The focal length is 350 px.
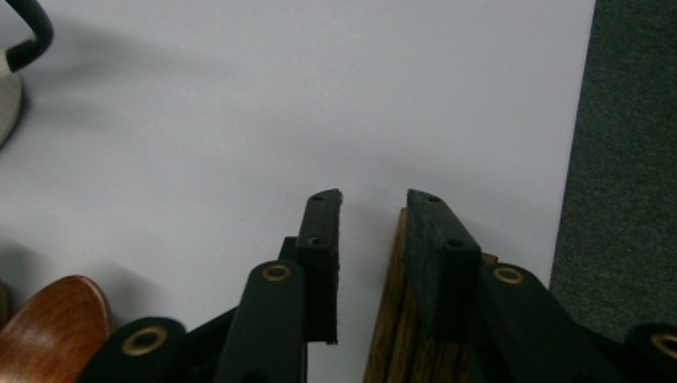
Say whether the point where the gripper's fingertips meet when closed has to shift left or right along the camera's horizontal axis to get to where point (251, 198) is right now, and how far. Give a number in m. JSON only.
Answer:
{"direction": "left", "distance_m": 0.044}

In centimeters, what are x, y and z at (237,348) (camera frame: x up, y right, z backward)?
(-2.3, -1.5, -5.0)

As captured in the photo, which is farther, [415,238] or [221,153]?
[221,153]

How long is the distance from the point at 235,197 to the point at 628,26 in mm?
1415

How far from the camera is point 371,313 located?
12.3 cm

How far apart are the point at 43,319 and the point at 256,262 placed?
0.233 feet

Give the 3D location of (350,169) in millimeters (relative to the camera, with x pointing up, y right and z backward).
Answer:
(9, 5, -145)

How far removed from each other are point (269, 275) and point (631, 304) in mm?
977

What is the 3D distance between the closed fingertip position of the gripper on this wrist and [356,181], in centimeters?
3.2

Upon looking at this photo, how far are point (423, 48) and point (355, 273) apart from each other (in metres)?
0.11

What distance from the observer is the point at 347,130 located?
0.500ft

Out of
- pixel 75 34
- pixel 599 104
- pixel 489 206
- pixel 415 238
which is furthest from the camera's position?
pixel 599 104

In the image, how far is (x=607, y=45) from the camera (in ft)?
3.43

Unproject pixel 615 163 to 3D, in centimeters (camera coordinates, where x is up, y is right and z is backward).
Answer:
(7.2, 72.0, -89.4)

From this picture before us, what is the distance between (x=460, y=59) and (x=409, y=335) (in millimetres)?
126

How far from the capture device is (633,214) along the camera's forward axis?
836 millimetres

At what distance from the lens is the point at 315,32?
176 millimetres

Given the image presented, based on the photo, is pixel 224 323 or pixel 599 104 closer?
pixel 224 323

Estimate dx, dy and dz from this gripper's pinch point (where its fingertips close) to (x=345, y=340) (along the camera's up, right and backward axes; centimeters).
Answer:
(-4.5, -0.6, -0.7)

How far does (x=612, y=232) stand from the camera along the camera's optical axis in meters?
0.82

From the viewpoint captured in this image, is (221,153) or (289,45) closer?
(221,153)

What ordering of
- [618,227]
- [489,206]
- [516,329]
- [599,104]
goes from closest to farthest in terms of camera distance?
[516,329] → [489,206] → [618,227] → [599,104]

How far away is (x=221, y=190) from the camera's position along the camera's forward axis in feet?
0.47

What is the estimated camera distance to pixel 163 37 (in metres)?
0.18

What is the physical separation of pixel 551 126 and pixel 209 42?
167 millimetres

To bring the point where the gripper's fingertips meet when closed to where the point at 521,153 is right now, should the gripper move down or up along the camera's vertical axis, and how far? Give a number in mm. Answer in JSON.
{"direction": "up", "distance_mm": 22}

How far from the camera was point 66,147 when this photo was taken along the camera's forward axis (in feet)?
0.52
